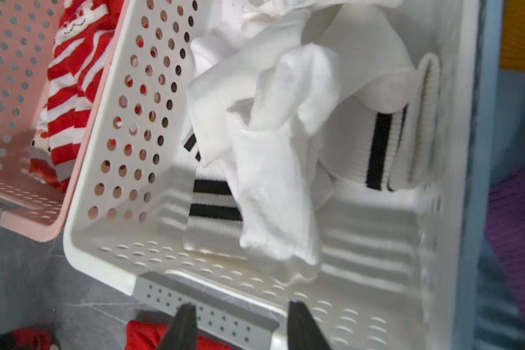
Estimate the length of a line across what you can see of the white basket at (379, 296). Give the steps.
Real size ≈ 20.7 cm
Opposite edges: (100, 106), (468, 140)
Apparent size = √((468 - 100)² + (140 - 106)²) = 370 px
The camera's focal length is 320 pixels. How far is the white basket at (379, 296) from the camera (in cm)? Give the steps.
Distance from the camera = focal length · real size / apparent size = 320 · 20.7 / 370 = 17.9 cm
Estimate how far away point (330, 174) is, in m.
0.221
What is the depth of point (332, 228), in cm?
21.5
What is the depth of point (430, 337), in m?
0.120
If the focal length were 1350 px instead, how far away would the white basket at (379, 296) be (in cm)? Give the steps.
Distance from the camera = focal length · real size / apparent size = 1350 · 20.7 / 370 = 75.5 cm
